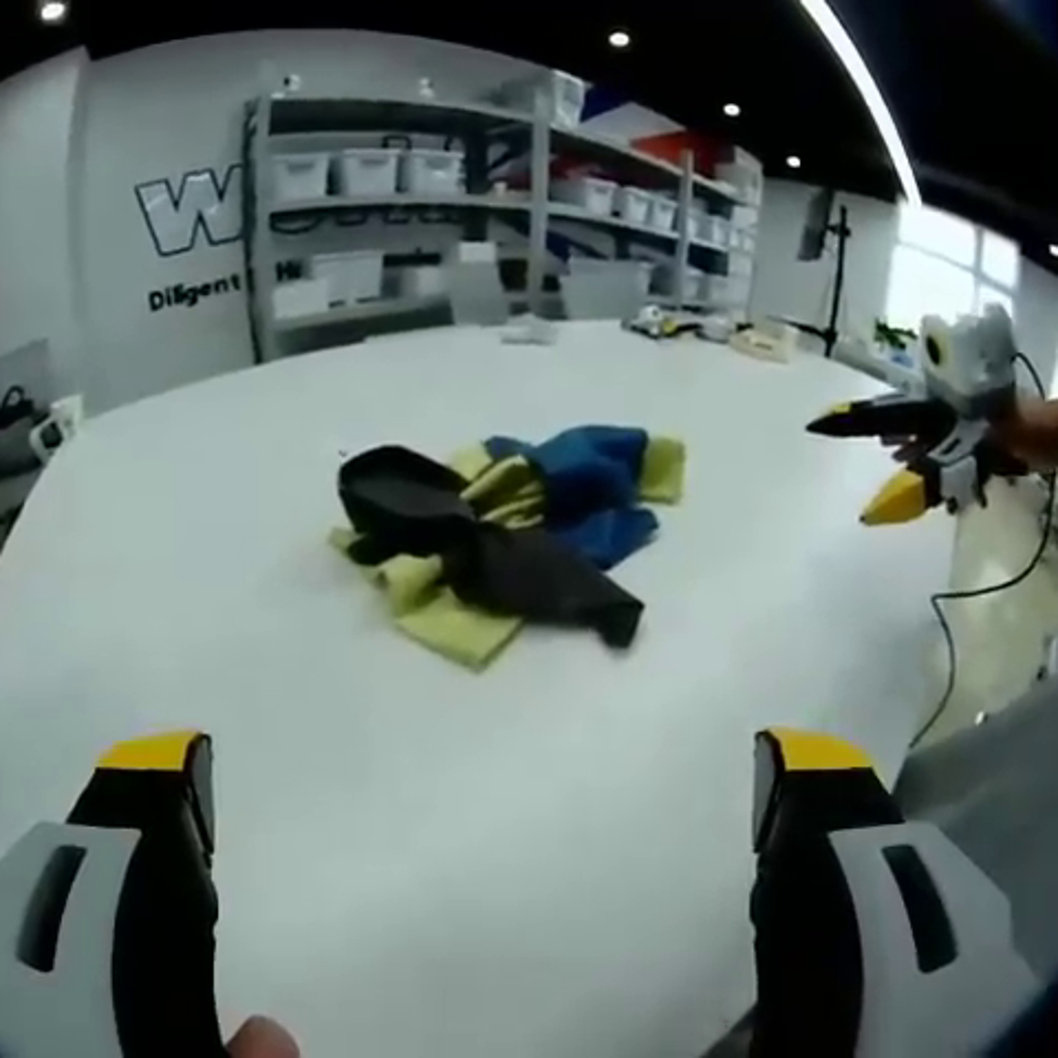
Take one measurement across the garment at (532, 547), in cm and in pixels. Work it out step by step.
True size ≈ 23.7 cm
Opposite edges: (362, 565), (650, 536)
Size in pixels = √((650 − 362)² + (565 − 536)²) = 289 px
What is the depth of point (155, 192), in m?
1.445
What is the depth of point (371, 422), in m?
0.603
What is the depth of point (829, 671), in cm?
25.9
